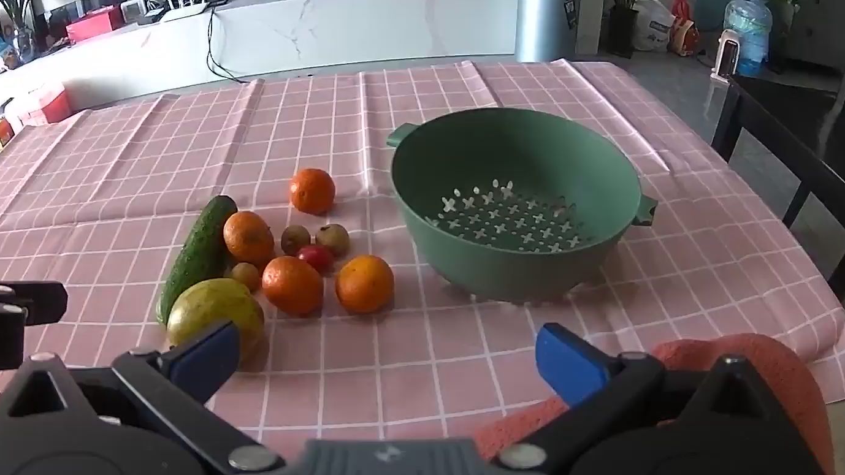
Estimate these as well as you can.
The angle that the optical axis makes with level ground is 42 degrees.
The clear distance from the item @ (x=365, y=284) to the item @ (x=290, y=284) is 1.2cm.
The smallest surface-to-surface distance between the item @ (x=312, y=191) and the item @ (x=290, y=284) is 9.0cm.
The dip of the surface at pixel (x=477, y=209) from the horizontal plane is 6 degrees.
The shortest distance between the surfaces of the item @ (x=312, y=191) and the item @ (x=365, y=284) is 10.0cm.
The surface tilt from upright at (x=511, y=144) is 14 degrees.
